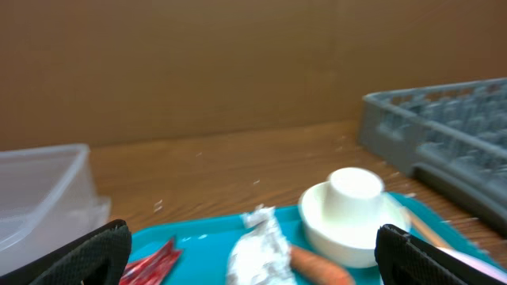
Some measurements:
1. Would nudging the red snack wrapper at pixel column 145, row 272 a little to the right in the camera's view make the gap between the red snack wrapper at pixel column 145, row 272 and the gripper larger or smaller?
smaller
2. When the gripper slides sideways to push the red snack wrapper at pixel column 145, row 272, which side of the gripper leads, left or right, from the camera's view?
left
